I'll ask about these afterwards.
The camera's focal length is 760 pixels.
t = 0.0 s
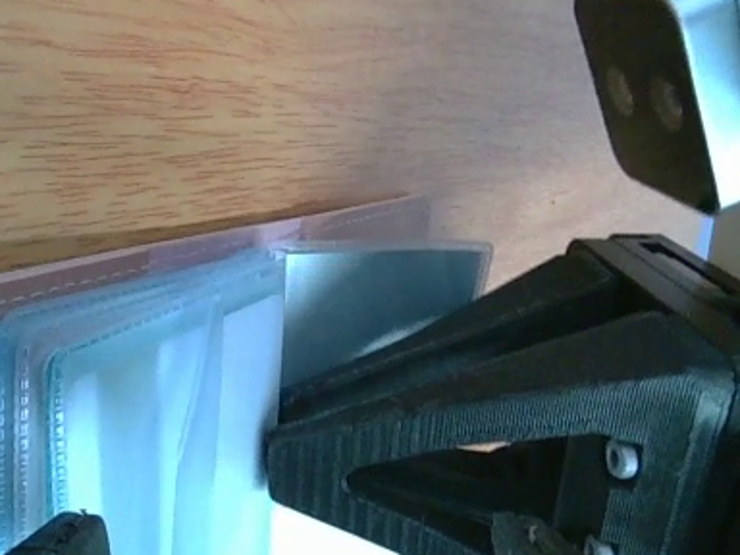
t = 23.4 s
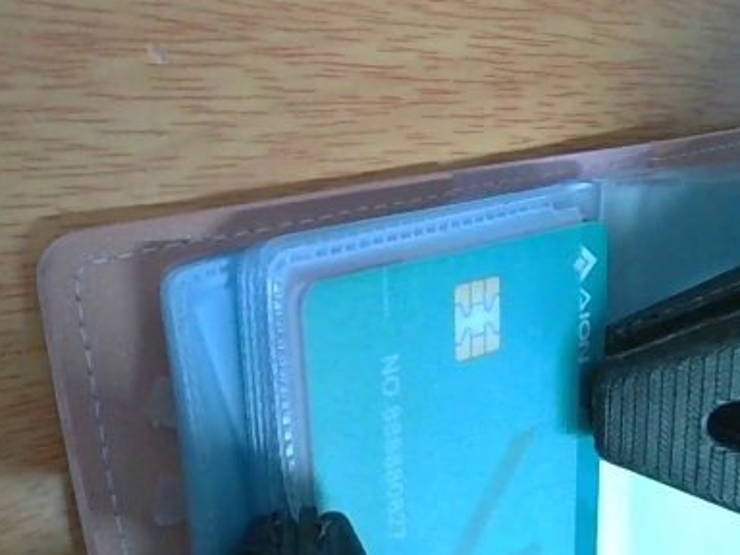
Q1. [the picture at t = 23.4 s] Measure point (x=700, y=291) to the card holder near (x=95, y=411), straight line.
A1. 91 millimetres

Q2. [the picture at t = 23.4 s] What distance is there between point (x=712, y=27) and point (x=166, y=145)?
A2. 107 millimetres

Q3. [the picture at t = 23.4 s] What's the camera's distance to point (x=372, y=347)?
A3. 95 millimetres

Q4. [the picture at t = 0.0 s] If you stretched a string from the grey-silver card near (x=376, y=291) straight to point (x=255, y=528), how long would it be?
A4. 55 millimetres

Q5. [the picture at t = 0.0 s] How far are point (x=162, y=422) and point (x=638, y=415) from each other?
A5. 77 millimetres

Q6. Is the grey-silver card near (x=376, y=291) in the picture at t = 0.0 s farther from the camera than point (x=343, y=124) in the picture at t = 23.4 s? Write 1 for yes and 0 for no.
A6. 1

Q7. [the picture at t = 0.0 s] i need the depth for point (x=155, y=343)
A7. 110 millimetres

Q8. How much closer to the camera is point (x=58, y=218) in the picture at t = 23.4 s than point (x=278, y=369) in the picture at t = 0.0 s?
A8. 65 millimetres

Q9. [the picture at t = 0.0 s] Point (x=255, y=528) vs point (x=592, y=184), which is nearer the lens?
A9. point (x=255, y=528)

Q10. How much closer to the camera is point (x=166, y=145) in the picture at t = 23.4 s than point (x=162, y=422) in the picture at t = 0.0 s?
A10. 30 millimetres

